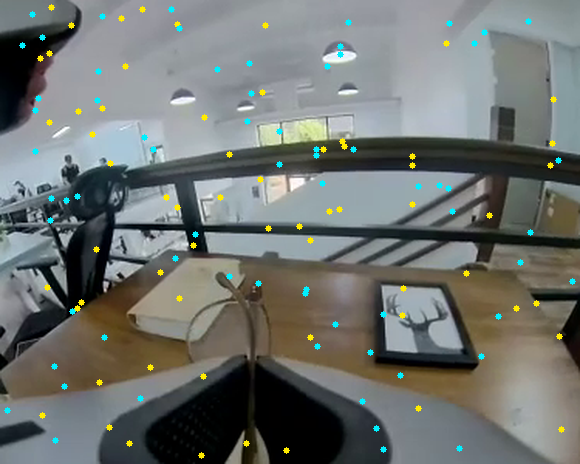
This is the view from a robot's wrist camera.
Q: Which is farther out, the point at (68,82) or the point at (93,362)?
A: the point at (68,82)
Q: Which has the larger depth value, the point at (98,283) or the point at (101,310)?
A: the point at (98,283)
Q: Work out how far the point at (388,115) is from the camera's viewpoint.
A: approximately 19.4 feet
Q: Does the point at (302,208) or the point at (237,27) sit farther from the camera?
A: the point at (237,27)
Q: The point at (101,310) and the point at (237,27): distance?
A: approximately 16.0 feet
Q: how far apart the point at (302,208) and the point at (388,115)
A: approximately 17.9 feet
